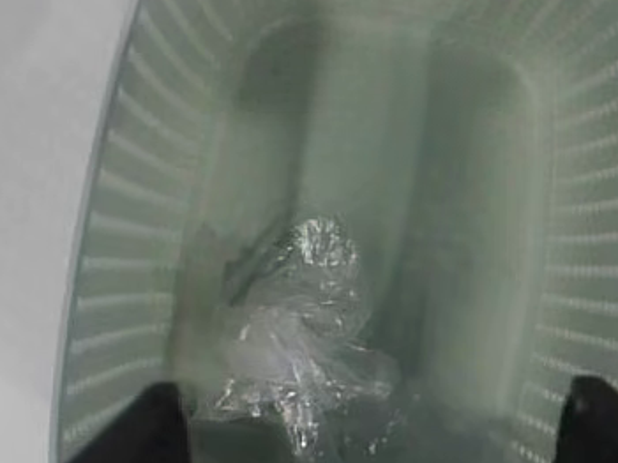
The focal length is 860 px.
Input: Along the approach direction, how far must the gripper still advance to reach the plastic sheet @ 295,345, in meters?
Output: Something like 0.135 m.
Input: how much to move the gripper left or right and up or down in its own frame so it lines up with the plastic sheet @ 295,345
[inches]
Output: Shift 0.8 in left and 3.0 in down.
